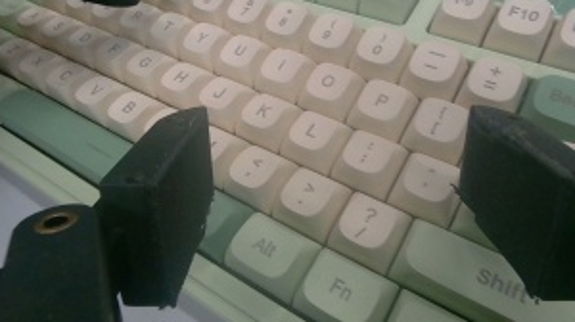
**Seen from the camera, which direction should I sweep my arm to get from the Shift key at (478,269) over to the question-mark key at (368,229): right or left?**
Left

**In this photo, which way should my eyes move to go from the Shift key at (478,269) to the question-mark key at (368,229), right or left?**
Left

